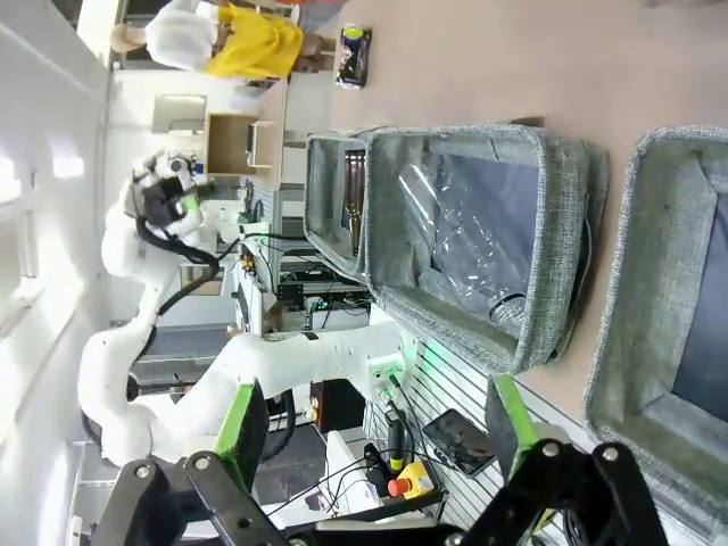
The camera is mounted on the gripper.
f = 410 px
Compute the norm of the vector from the spot at pixel (x=571, y=408) to the spot at pixel (x=484, y=444). Give it in centimetres. Roughly is fine. 26 centimetres
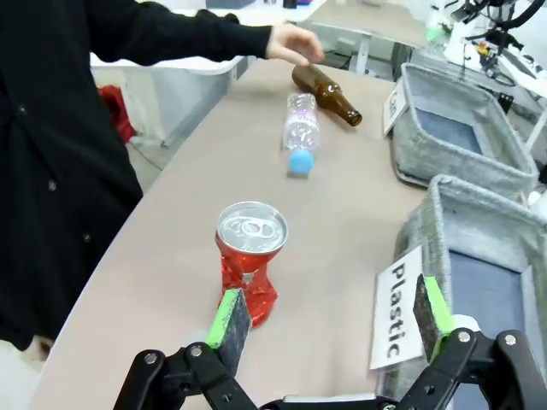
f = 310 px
Compute the norm of the vector from the spot at pixel (x=502, y=194) to the spot at pixel (x=355, y=198). Give it in centimetres. Roughly is fine. 23 centimetres
